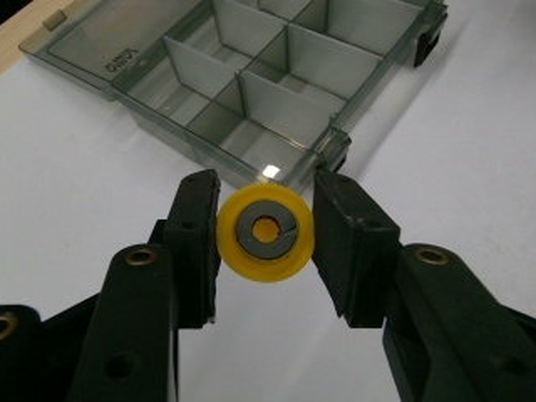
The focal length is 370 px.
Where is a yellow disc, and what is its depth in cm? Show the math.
Location: (260, 270)
Edge pixels: (265, 185), (265, 282)
Span in the image = 282 - 185 = 97 px
Physical span ≈ 2.5 cm
Depth = focal length * physical span / span in the image = 370 * 2.5 / 97 = 9.5 cm
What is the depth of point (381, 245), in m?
0.07
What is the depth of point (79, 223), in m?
0.23
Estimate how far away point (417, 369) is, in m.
0.07
